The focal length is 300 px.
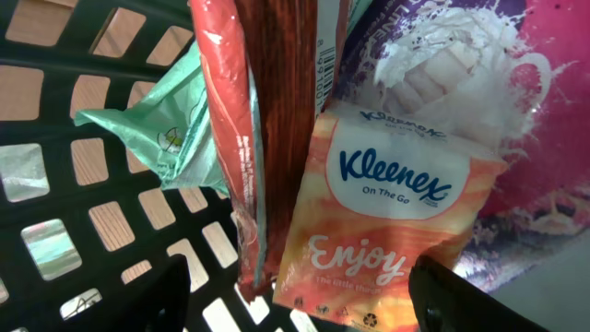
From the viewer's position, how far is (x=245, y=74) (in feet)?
0.226

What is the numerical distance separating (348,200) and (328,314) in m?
0.045

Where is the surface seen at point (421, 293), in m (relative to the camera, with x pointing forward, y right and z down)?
(0.088, 0.037, 0.037)

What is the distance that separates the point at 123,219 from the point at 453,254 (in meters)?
0.136

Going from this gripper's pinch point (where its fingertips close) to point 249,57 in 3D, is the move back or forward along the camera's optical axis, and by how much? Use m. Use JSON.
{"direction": "back", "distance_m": 0.029}

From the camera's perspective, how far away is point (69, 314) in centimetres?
11.0

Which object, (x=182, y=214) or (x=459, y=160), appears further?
(x=182, y=214)

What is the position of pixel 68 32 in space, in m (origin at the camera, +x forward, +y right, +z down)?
(0.098, -0.076, -0.045)

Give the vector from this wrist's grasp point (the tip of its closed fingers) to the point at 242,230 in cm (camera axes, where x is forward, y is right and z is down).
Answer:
(3.9, -2.3, -0.5)

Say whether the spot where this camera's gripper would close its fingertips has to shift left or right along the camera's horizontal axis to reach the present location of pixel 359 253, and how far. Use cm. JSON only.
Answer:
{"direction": "right", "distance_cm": 2.0}

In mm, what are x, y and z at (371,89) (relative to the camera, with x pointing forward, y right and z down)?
(102, 25, -26)

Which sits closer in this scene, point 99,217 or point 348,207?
point 348,207

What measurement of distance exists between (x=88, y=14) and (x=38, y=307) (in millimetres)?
102

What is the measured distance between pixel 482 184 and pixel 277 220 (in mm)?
66

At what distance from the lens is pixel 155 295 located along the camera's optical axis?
7.9 cm

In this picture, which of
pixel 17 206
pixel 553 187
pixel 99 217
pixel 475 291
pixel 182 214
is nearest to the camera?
pixel 475 291

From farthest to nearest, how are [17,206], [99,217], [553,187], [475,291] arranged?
[99,217] > [17,206] > [553,187] > [475,291]

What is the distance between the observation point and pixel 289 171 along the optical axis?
9.4cm

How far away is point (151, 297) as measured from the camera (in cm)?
7.7

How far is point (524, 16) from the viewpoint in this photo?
0.083 metres

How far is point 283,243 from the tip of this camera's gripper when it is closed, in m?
0.025

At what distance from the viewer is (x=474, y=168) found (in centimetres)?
8.2

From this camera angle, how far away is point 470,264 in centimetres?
10.5

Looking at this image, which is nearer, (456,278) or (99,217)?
(456,278)

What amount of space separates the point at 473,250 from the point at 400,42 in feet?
0.246

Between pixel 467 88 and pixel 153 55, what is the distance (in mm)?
121

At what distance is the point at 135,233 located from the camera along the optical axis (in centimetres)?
13.9
